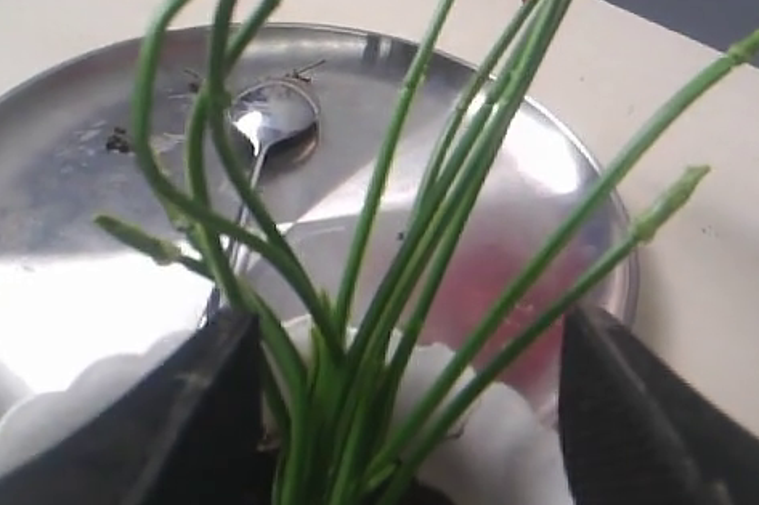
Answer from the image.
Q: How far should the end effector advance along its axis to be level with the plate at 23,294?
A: 13.1 cm
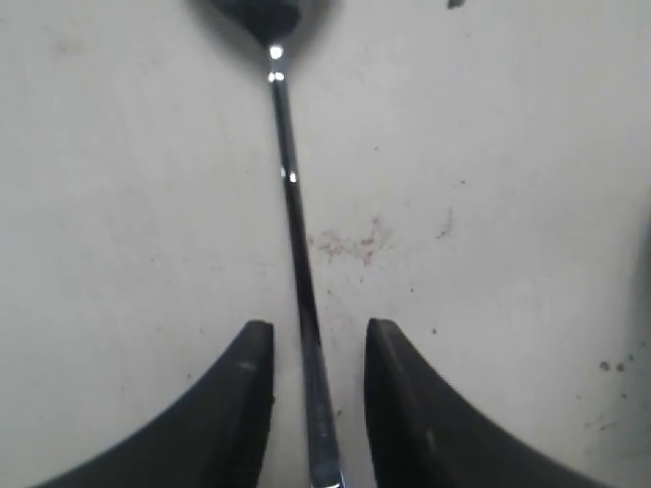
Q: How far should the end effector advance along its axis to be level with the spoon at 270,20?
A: 2.1 cm
